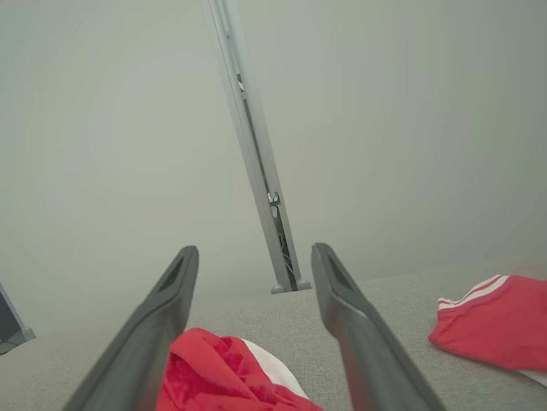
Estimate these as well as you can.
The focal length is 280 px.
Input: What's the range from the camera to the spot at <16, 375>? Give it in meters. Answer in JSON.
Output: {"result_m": 0.419}
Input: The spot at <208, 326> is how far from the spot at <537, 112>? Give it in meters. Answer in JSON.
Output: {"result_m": 0.791}
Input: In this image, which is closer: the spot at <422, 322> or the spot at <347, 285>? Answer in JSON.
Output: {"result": "spot at <347, 285>"}
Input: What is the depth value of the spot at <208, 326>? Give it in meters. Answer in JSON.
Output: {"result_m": 0.436}
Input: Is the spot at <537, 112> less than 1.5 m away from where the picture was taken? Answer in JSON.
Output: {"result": true}
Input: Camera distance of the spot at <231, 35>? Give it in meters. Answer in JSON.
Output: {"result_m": 0.651}
